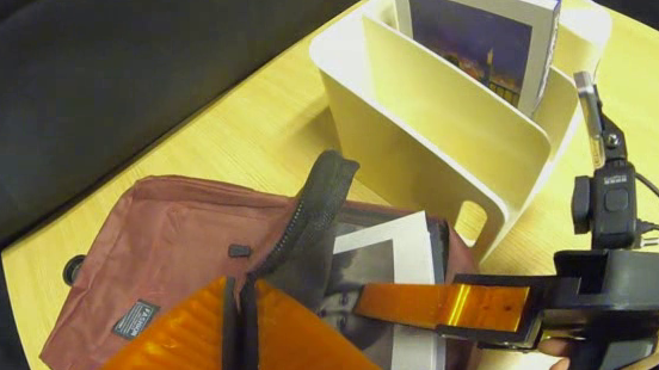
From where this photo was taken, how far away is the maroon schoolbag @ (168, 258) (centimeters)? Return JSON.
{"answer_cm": 34.7}
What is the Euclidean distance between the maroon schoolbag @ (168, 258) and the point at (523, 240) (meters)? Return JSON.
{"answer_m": 0.375}
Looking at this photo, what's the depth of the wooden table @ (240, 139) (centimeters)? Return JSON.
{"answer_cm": 53.6}
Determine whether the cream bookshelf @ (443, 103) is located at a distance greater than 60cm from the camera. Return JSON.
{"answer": false}
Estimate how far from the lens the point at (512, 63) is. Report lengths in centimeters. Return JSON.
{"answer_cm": 30.7}
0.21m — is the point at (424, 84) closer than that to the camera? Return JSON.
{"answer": false}
